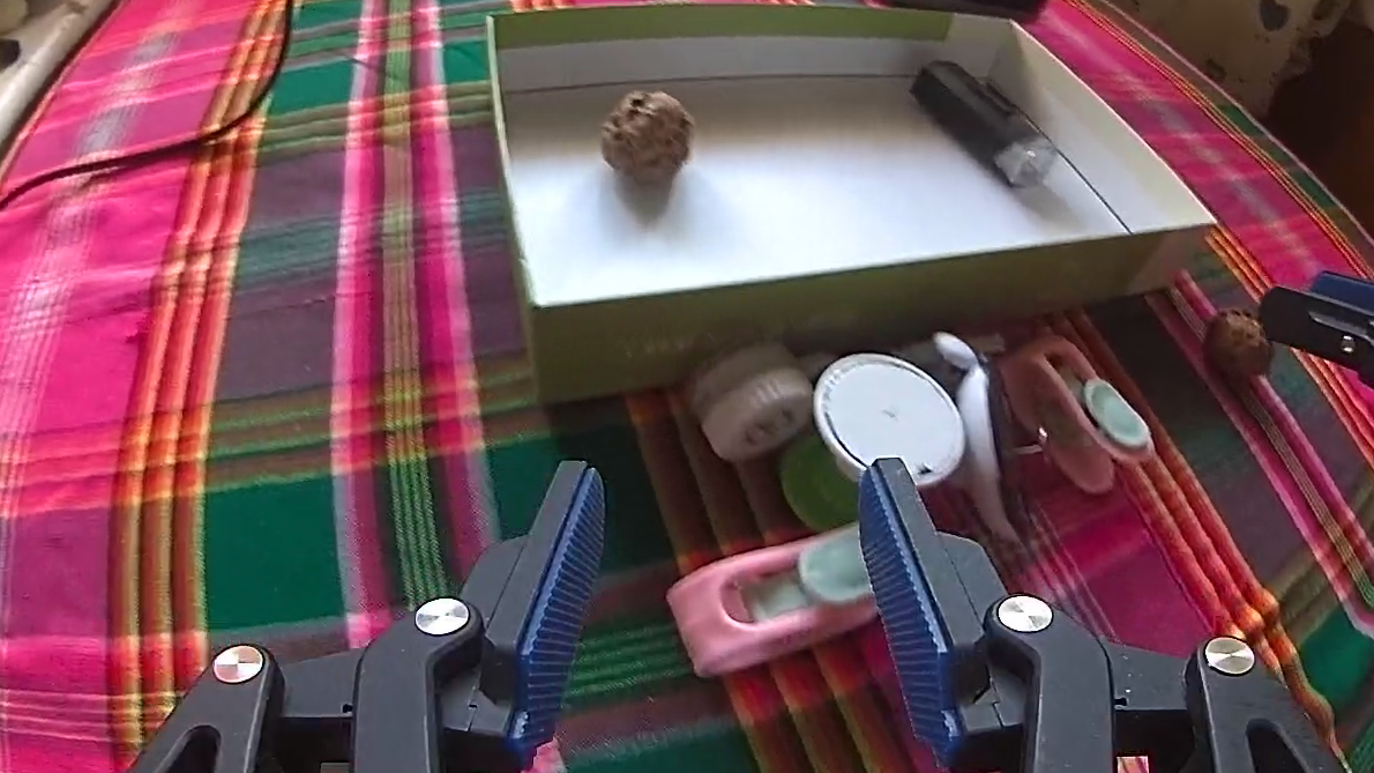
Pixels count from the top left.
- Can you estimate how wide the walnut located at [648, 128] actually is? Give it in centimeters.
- Approx. 2.9 cm.
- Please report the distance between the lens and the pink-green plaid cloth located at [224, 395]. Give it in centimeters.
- Approx. 15.3 cm.
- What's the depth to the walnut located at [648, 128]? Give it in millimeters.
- Approx. 214 mm.
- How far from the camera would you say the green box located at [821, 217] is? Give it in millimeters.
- Approx. 233 mm.
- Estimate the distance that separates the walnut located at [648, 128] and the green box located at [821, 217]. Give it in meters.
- Approx. 0.064 m.
